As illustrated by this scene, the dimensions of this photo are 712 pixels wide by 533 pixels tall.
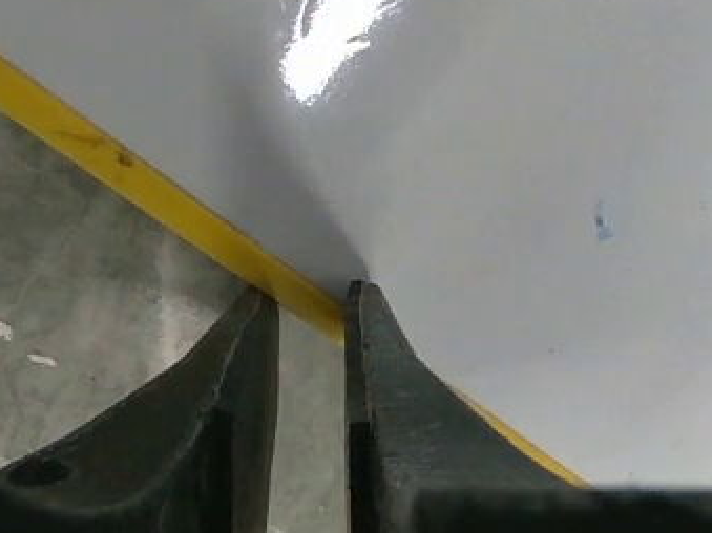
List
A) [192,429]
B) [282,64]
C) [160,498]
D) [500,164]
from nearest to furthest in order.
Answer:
[160,498]
[192,429]
[282,64]
[500,164]

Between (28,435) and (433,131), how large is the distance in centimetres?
8.5

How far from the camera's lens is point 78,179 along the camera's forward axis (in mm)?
130

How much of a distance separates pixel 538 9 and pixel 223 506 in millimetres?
86

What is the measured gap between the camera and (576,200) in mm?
154

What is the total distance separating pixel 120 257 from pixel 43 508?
101 millimetres

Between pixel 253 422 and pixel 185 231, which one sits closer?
pixel 253 422

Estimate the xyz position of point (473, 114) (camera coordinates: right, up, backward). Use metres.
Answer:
(0.018, 0.024, -0.138)

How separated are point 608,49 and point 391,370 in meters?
0.07

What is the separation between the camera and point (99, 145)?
0.12 m

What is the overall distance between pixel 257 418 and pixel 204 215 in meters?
0.04

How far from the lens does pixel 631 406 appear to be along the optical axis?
7.49 inches

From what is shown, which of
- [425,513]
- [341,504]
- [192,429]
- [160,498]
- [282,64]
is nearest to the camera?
[425,513]

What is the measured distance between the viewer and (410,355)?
0.358 feet

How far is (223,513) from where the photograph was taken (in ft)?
0.27

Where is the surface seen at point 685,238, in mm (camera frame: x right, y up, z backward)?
(60, 5, -167)

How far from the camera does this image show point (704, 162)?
0.16 metres

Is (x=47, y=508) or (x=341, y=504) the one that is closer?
(x=47, y=508)

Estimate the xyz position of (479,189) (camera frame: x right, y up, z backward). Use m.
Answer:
(0.020, 0.013, -0.148)

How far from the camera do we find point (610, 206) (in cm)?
15.7

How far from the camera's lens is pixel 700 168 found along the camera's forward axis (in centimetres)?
15.7

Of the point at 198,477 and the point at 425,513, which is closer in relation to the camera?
the point at 425,513

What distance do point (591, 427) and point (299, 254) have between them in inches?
3.18
